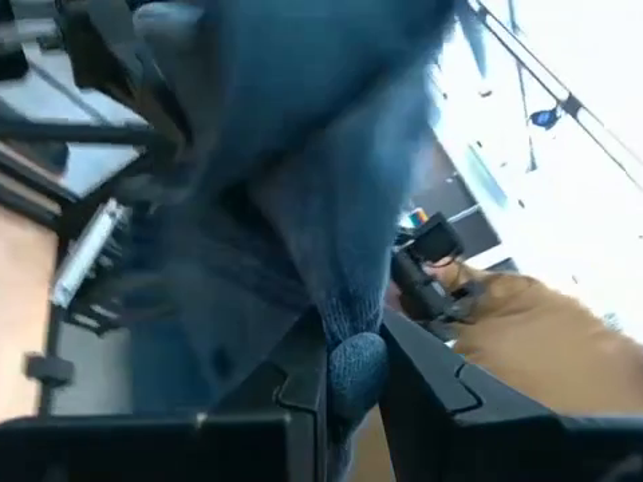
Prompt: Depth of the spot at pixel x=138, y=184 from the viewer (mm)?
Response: 579 millimeters

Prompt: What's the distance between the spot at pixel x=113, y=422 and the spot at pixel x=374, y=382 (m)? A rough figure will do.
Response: 0.06 meters

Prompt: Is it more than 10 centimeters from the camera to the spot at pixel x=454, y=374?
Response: No

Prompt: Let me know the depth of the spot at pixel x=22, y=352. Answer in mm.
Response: 479 millimeters

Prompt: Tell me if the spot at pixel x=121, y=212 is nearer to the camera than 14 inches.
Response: No

